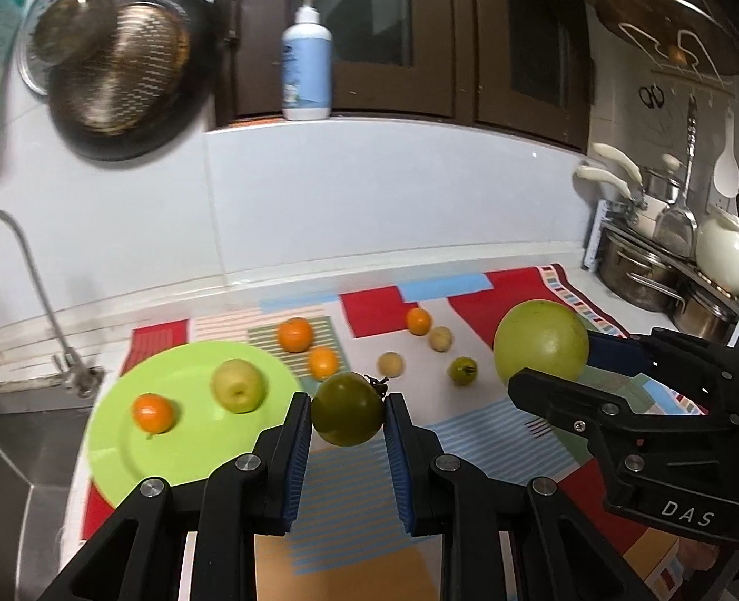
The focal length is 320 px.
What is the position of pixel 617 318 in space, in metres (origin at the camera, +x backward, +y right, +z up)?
(-0.448, 0.439, -0.024)

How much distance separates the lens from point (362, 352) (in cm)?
36.2

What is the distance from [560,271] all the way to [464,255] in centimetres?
21.9

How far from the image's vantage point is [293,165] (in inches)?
14.24

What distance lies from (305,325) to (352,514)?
0.213 m

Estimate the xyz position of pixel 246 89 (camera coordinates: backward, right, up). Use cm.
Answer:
(-34.5, -15.8, 28.7)

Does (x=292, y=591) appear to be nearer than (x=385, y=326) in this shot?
Yes

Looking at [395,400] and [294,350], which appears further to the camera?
[294,350]

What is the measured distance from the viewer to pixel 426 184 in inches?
17.11

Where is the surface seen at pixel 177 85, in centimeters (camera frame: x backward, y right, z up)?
(-23.3, -18.9, 22.5)

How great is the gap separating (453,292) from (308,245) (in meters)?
0.221

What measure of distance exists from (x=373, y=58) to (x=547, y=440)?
0.531 meters

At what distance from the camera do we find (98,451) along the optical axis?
0.190 metres

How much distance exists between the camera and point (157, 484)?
0.060m

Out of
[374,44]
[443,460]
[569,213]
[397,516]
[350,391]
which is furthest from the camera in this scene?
[569,213]

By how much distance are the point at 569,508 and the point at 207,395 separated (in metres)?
0.313

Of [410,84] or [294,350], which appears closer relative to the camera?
[294,350]

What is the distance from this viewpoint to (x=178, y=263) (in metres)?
0.365

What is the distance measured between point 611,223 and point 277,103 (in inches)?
26.06

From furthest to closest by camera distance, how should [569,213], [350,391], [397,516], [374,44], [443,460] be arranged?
[569,213] → [374,44] → [397,516] → [350,391] → [443,460]

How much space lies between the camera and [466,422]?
0.277m

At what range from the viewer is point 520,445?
250mm

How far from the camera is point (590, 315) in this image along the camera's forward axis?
1.470 feet
